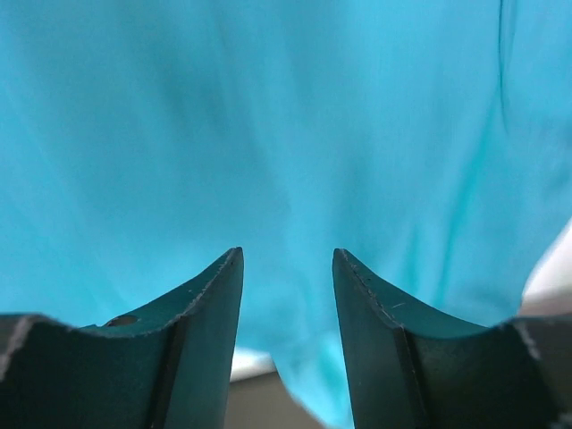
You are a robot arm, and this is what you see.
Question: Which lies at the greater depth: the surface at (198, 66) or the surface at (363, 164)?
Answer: surface at (363, 164)

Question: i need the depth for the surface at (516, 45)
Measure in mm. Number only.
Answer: 171

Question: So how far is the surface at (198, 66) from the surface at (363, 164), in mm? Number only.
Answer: 97

